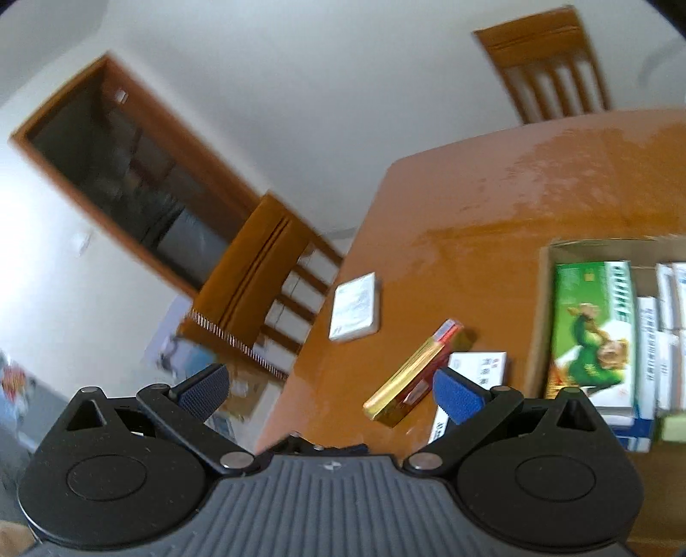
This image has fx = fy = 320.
[INFO] which nearer the green illustrated box at (x=593, y=330) vs pixel (x=160, y=100): green illustrated box at (x=593, y=330)
[INFO] nearer of pixel (x=449, y=347) and pixel (x=116, y=71): pixel (x=449, y=347)
[INFO] range the green illustrated box at (x=593, y=330) to pixel (x=449, y=347) (meters): 0.16
[INFO] pixel (x=84, y=159) z-depth (meters): 2.15
[INFO] pixel (x=139, y=323) distance from viewpoint (meters): 1.45
[INFO] pixel (x=168, y=205)-pixel (x=247, y=427) closer to camera: pixel (x=247, y=427)
[INFO] line length pixel (x=116, y=71) to pixel (x=247, y=427) (meters): 2.32
